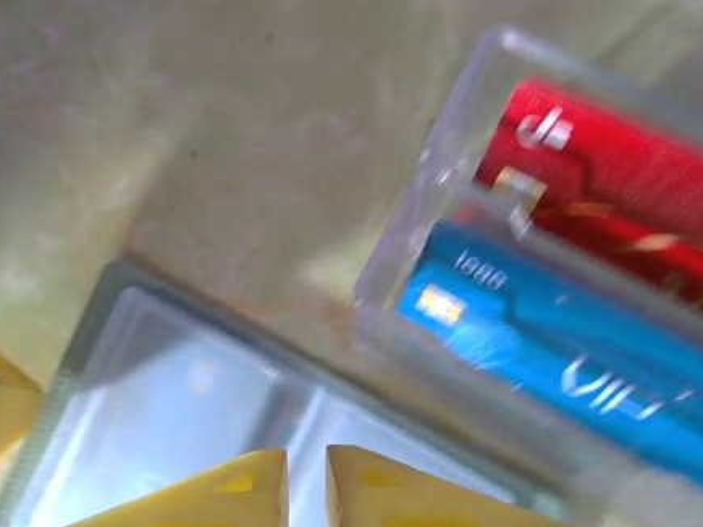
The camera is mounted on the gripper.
Were the photo printed and hung upside down on a wall, which of the blue card at (582, 358) or the red card at (655, 183) would be seen nearer the floor? Return JSON.
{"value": "the red card"}

If you push the blue card at (582, 358) toward the centre of the photo, on which side of it are you, right or left? Return JSON.
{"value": "right"}

Pushed sideways the short way to the frame's border, which border does the blue card at (582, 358) hit, left or right? Return JSON.
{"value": "right"}

